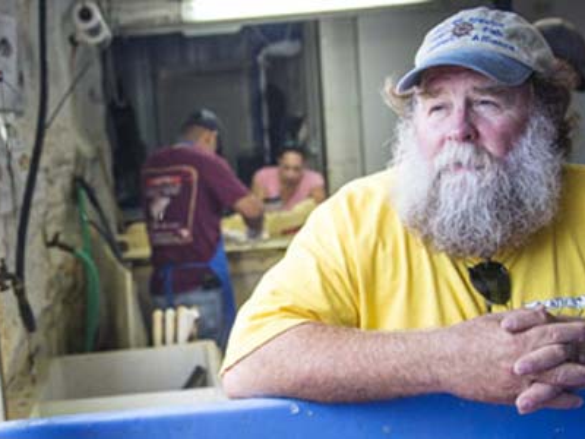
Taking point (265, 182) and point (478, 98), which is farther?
point (265, 182)

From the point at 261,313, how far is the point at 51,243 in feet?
5.66

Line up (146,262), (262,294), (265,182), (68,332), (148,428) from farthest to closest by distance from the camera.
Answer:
(265,182), (146,262), (68,332), (262,294), (148,428)

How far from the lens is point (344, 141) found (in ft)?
13.8

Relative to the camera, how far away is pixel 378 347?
39.8 inches

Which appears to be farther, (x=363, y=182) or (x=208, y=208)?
(x=208, y=208)

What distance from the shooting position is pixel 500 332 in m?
0.94

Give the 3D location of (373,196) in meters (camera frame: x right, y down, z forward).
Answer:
(0.15, -0.04, 1.30)

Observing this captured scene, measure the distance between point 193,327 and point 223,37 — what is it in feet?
6.85

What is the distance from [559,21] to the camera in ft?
6.62

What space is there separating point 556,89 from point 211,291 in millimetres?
2240

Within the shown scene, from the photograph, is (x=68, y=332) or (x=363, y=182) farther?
(x=68, y=332)

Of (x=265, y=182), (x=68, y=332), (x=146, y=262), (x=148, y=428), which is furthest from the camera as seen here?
(x=265, y=182)

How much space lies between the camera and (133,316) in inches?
128

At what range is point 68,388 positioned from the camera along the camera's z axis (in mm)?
2528

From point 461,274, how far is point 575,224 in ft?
0.74

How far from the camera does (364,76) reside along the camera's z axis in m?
4.01

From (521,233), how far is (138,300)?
248 centimetres

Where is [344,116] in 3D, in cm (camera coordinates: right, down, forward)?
(31, -61, 419)

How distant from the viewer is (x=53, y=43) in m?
3.00

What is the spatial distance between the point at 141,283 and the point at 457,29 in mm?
2559

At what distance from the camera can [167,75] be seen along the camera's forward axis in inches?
168

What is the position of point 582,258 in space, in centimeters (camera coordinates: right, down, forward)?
(50, 7, 121)
